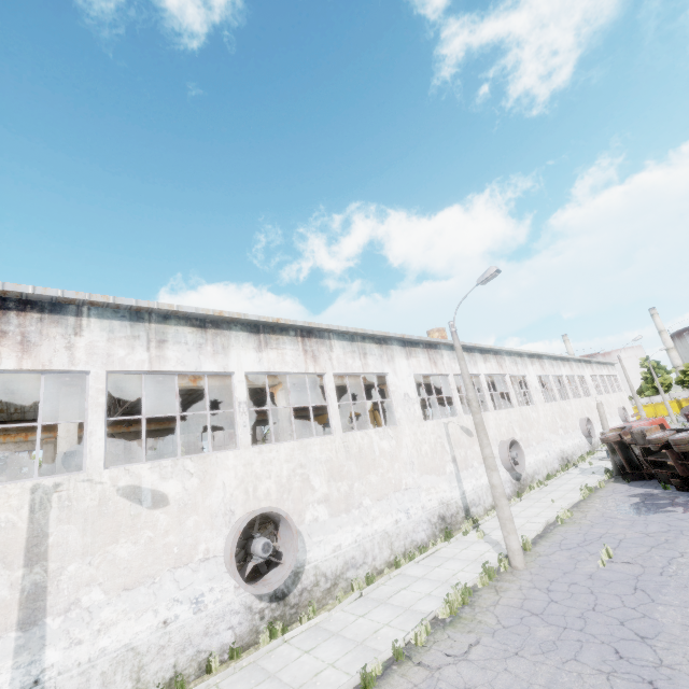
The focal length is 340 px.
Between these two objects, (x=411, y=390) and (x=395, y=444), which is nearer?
(x=395, y=444)

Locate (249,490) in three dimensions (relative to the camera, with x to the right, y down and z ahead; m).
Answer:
(-3.05, 4.67, 11.03)

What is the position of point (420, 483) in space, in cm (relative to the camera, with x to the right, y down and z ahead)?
(360, 661, 1634)

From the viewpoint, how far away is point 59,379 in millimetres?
11125

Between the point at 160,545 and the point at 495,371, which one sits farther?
the point at 495,371

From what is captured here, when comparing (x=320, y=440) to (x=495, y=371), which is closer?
(x=320, y=440)

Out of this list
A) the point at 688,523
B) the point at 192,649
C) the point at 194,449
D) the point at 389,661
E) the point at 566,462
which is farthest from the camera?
the point at 566,462

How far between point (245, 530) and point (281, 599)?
233 centimetres

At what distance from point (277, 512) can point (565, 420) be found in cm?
3119

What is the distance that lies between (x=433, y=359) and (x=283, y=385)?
30.8 feet

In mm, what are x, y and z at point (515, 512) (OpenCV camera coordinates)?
(9039, 8925, 18250)

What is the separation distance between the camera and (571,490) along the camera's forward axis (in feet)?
68.6

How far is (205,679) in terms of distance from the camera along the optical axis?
858cm

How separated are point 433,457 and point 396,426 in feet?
9.60

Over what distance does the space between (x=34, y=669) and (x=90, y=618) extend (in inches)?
41.4

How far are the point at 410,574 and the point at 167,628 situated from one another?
8070 millimetres

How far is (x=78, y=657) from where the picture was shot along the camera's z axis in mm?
7484

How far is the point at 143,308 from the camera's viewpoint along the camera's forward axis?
34.3 feet

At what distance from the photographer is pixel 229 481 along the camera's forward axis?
10727mm

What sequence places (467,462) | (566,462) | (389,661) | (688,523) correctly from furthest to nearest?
(566,462)
(467,462)
(688,523)
(389,661)

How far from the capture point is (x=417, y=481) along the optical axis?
16.2m

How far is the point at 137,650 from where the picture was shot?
8125 millimetres

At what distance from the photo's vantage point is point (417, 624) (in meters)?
8.52
